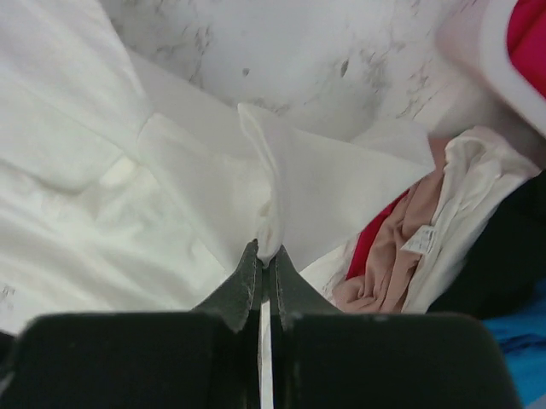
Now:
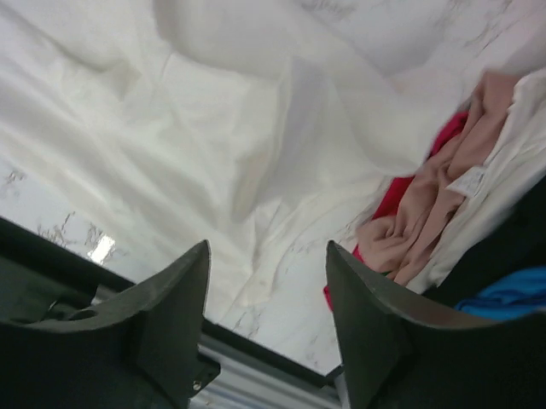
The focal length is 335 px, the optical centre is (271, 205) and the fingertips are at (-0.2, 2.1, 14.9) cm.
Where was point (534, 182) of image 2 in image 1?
[477, 234]
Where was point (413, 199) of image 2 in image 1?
[376, 260]
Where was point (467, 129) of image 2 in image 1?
[412, 191]
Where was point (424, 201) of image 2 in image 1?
[385, 261]
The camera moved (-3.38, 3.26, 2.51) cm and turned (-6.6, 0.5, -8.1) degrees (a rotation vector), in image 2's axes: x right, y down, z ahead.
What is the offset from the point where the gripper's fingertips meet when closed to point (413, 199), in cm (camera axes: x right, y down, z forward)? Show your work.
Match in image 1: (376, 260)
Lens distortion: small
Without the rotation = (376, 260) rotated by (6.6, -0.5, 8.1) degrees = (365, 235)
Disparity in x = 365 − 413 = -48 px
Pixels from centre = 365 − 271 = 94 px
Depth = (focal length × move right − pixels from centre × move ahead) / disparity = (335 × (-3.38) − 94 × 2.51) / (-48) = (-1132.3 − 235.94) / (-48) = -1368.24 / (-48) = 28.5 cm
Right of the camera = (x − centre x) × depth / focal length = (413 − 271) × 28.5 / 335 = 12.1 cm
Down from the camera = (y − centre y) × depth / focal length = (199 − 205) × 28.5 / 335 = -0.5 cm
Offset = (right, down, depth) − fingertips = (12.1, -0.5, 28.5) − (-0.2, 2.1, 14.9) = (12.3, -2.6, 13.6) cm
Is that point where the fingertips would close? no
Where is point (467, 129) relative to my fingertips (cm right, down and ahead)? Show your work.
Match in image 1: (412, 191)
Lens distortion: small
Without the rotation = (412, 191) rotated by (6.6, -0.5, 8.1) degrees = (413, 172)
Disparity in x = 413 − 467 = -54 px
Pixels from centre = 413 − 271 = 142 px
Depth = (focal length × move right − pixels from centre × move ahead) / disparity = (335 × (-3.38) − 142 × 2.51) / (-54) = (-1132.3 − 356.42) / (-54) = -1488.72 / (-54) = 27.6 cm
Right of the camera ≈ 16.4 cm
Down from the camera ≈ -6.3 cm
Offset = (right, down, depth) − fingertips = (16.4, -6.3, 27.6) − (-0.2, 2.1, 14.9) = (16.6, -8.4, 12.7) cm
Is that point where the fingertips would close? no
